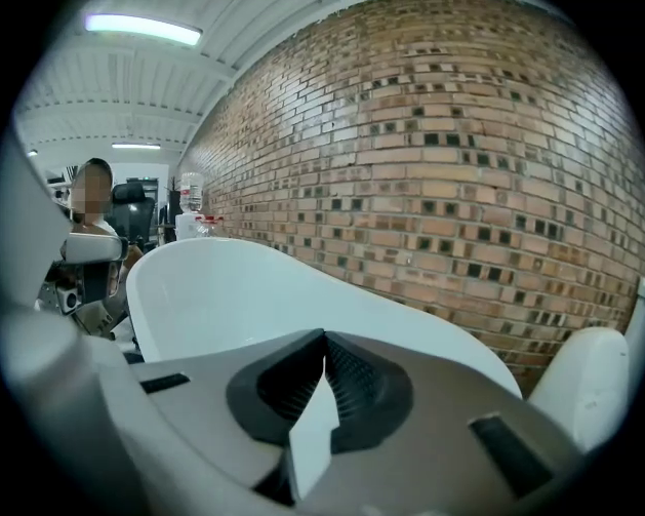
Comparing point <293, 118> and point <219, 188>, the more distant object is point <219, 188>.
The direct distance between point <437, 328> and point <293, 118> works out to 116.1 cm.
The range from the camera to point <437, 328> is 40.5 cm.
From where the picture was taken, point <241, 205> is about 106.8 cm away.
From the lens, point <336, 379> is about 8.9 cm away.
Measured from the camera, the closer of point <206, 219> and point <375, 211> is point <375, 211>.
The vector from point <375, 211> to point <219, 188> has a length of 153.7 cm.
